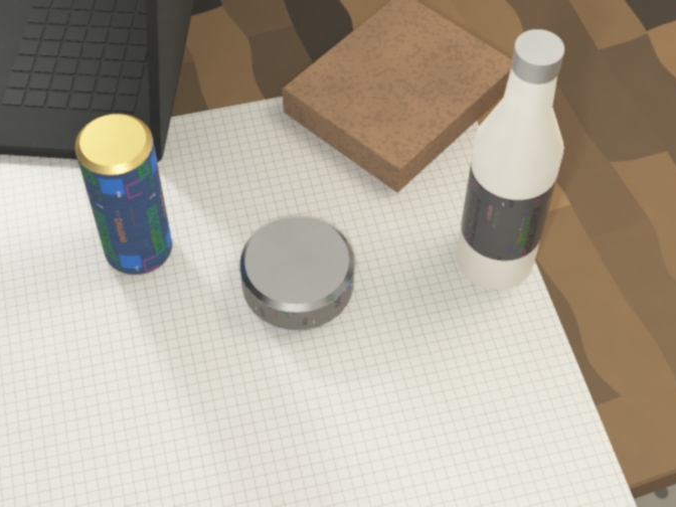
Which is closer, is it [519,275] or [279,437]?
[279,437]

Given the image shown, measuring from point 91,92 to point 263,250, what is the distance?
0.233m

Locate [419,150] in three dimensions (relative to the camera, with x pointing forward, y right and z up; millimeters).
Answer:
(933, 65, 81)

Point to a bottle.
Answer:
(513, 170)

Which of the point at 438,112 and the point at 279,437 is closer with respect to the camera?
the point at 279,437

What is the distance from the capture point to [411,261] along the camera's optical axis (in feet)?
2.993

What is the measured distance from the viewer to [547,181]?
797 millimetres

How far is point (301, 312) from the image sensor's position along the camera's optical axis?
0.851 metres

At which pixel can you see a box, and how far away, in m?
[397, 91], 0.967 m

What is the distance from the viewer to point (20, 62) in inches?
39.64

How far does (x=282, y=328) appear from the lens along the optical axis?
87.2 cm

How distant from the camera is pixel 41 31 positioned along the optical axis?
1028 mm

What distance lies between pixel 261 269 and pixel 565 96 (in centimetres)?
32.3

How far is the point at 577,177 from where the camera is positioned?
959 millimetres

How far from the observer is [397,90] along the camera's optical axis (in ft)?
3.175

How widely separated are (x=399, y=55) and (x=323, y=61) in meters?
0.064

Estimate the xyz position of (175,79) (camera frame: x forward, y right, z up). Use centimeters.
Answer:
(98.8, -13.6, 14.6)

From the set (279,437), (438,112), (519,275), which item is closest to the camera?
(279,437)

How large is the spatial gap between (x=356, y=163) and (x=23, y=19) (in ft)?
1.081

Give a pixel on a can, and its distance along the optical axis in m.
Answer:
[125,192], 0.812 m
